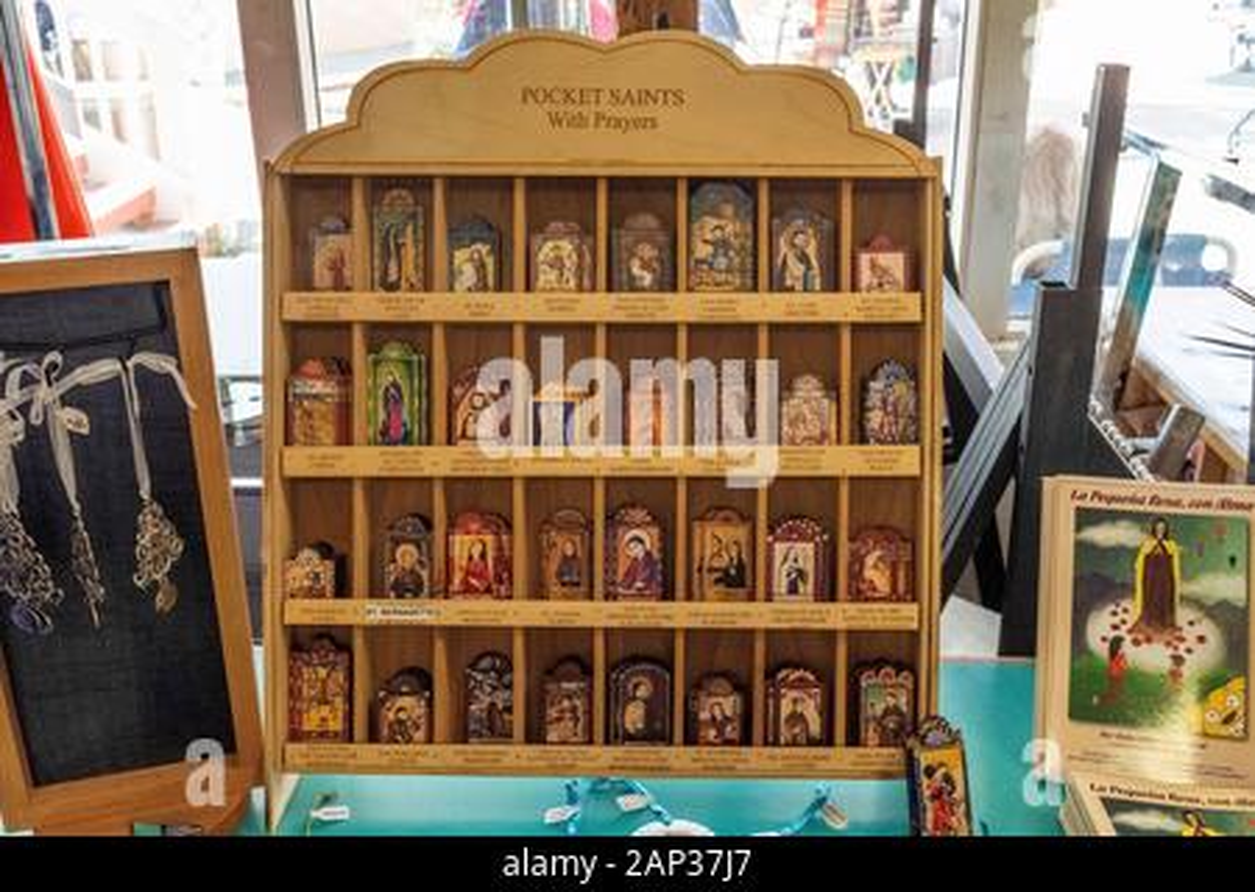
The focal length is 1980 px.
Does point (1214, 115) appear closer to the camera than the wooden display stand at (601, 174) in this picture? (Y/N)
N.
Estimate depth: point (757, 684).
5.8 ft.
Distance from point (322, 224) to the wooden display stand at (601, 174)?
0.8 ft.
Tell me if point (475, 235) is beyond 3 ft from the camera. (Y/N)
Y.
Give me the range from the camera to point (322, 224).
5.8 ft.
